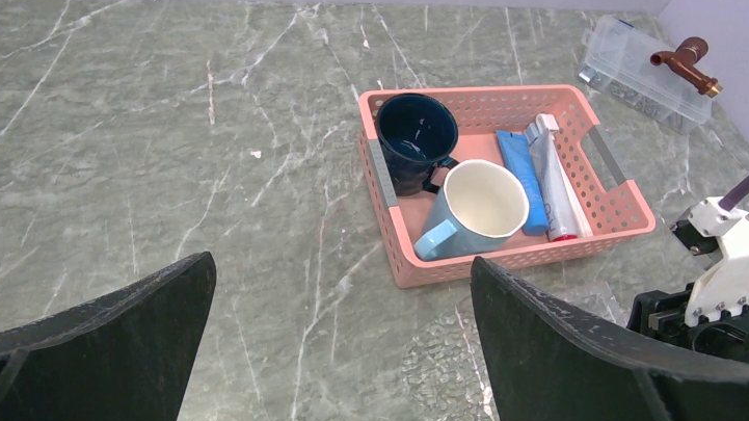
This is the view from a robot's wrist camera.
Operator: Is the dark blue mug seen at (x=417, y=127) sitting left or right of the fingertips?
Robot: right
Operator: If the gripper moves 20 cm in the direction it points, is it still short of the dark blue mug seen at (x=417, y=127), or not? True or false?
Robot: true
